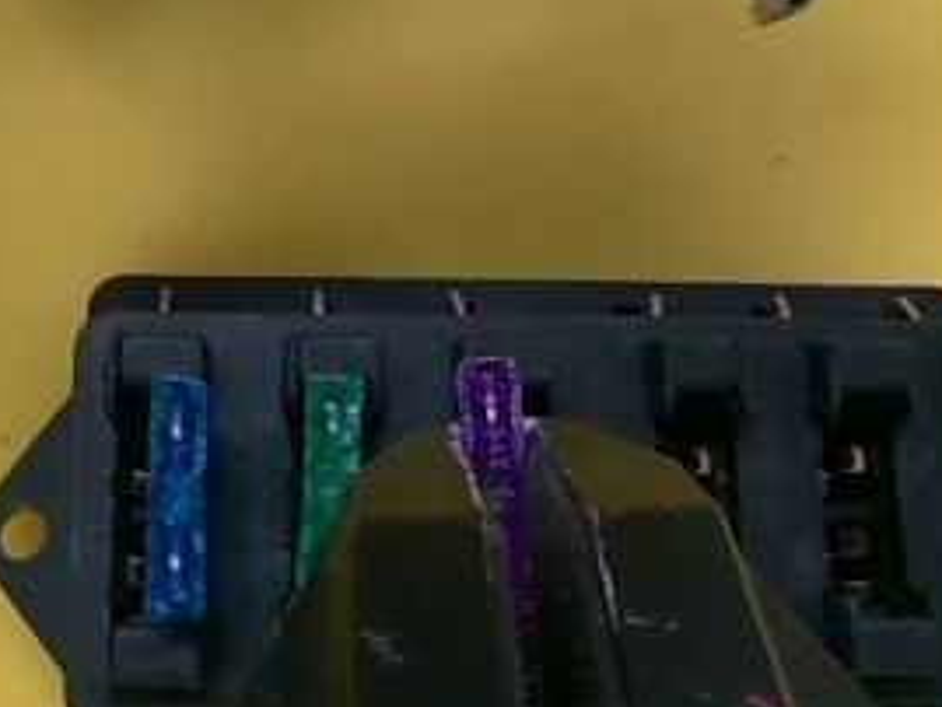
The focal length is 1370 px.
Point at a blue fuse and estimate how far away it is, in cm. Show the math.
Position in the image: (176, 540)
Edge pixels: (176, 379), (176, 621)
Apparent size = 621 - 379 = 242 px
Real size: about 2.1 cm
Distance from the camera = focal length * real size / apparent size = 1370 * 2.1 / 242 = 11.9 cm
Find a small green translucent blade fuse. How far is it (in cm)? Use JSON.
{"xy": [330, 393], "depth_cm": 12.1}
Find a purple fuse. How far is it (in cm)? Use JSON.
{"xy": [488, 383], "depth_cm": 10.9}
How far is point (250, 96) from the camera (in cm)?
14.9
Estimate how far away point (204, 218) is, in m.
0.14
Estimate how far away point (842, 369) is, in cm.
12.7
